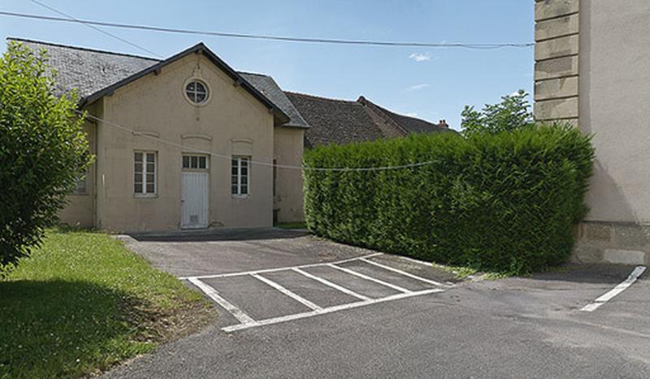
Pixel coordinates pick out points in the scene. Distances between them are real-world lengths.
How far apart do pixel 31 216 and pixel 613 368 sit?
684cm

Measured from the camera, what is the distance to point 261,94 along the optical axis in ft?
57.6

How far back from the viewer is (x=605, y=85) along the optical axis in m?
9.42

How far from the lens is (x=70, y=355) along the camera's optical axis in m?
4.43

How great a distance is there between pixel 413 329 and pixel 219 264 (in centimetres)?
560

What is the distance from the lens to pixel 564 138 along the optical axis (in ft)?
30.0

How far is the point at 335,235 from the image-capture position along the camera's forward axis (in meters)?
13.7

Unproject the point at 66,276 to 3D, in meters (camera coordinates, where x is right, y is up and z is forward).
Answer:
(-4.15, -1.39, 7.42)

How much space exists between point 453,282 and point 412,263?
6.24 feet

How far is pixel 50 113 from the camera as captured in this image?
610 centimetres

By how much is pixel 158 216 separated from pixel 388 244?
28.1 feet

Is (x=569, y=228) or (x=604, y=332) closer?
(x=604, y=332)

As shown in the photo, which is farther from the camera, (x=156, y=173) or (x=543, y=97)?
(x=156, y=173)

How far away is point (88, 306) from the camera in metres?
5.82

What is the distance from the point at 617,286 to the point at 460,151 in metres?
3.79

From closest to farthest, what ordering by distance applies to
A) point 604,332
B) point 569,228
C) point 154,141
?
1. point 604,332
2. point 569,228
3. point 154,141

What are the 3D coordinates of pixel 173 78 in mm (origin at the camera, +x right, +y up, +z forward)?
(-5301, 3894, 16188)

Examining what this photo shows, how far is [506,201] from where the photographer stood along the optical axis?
912 cm

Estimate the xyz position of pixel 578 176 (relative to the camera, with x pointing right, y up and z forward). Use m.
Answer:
(5.15, 0.26, 9.39)

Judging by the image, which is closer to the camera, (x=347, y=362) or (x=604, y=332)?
(x=347, y=362)

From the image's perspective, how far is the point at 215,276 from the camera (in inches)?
340

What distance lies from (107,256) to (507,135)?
28.5ft

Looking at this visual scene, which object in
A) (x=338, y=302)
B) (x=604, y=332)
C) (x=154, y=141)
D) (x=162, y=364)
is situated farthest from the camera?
(x=154, y=141)
